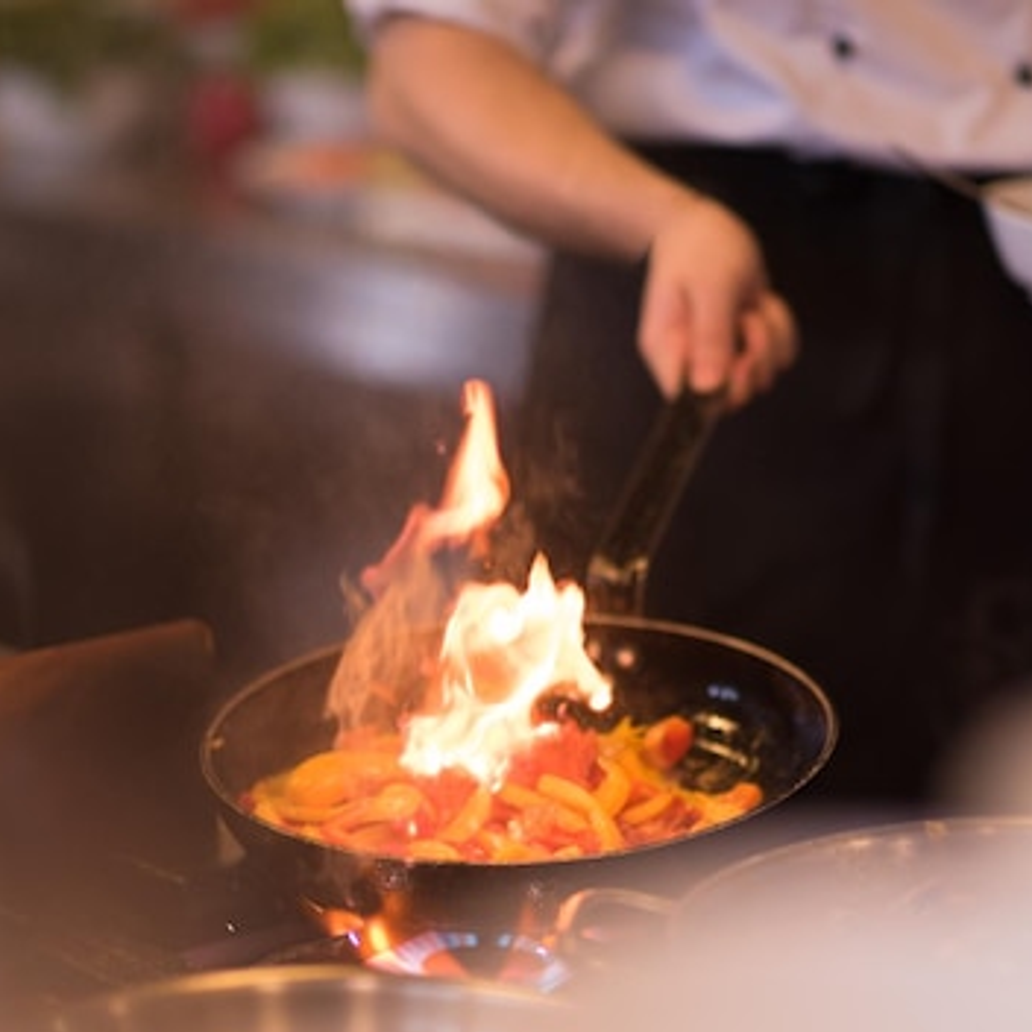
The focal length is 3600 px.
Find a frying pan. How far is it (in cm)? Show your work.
Position in the image: (643, 681)
Opposite edges: (233, 828), (831, 716)
Span in pixels = √((831 - 233)² + (828 - 716)²) = 608 px
Actual span ≈ 27.3 cm
Distance from the camera = focal length · actual span / span in pixels = 3600 · 27.3 / 608 = 161.6 cm
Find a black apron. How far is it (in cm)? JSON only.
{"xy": [872, 464], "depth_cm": 212.9}
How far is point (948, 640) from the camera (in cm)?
216.2
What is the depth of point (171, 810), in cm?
165.4
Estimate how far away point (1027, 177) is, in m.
2.103
